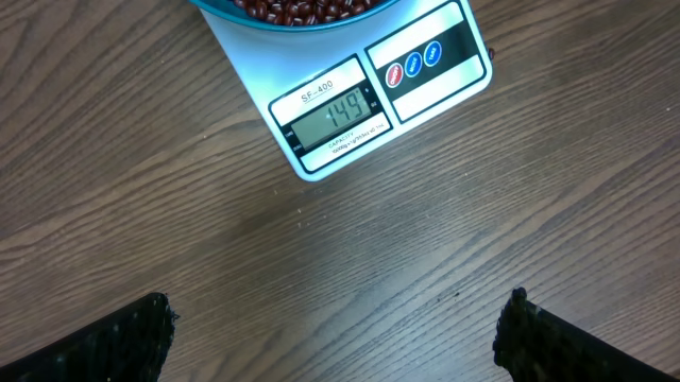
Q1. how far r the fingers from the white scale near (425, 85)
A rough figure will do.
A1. about 18 centimeters

